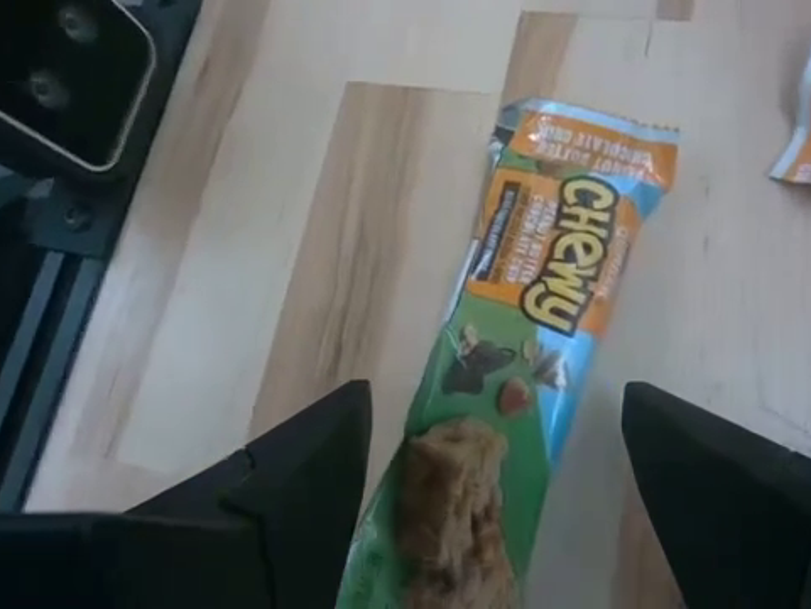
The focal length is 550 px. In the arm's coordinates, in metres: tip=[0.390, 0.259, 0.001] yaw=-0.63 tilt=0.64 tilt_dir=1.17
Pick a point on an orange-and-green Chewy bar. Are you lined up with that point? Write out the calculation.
Orange-and-green Chewy bar: pixel (543, 305)
Going straight down, the gripper lands at: (498, 403)
Error right in the picture ≈ 0.009 m
Error up in the picture ≈ 0.019 m
Picture right, in the arm's axes = (cos(yaw), sin(yaw)) = (cos(-0.63), sin(-0.63)) = (0.808, -0.589)
Picture up, in the arm's axes = (-sin(yaw), cos(yaw)) = (0.589, 0.808)
Move = error right * picture right + error up * picture up = 0.009 * (0.808, -0.589) + 0.019 * (0.589, 0.808) = (0.018, 0.010) m
New position = tip + move = (0.390, 0.259) + (0.018, 0.010) = (0.408, 0.269) m
Distance to move = sqrt(0.018^2 + 0.010^2) = 0.021 m
Lined up (within 0.02 m)? 0.021 >= 0.02, so no
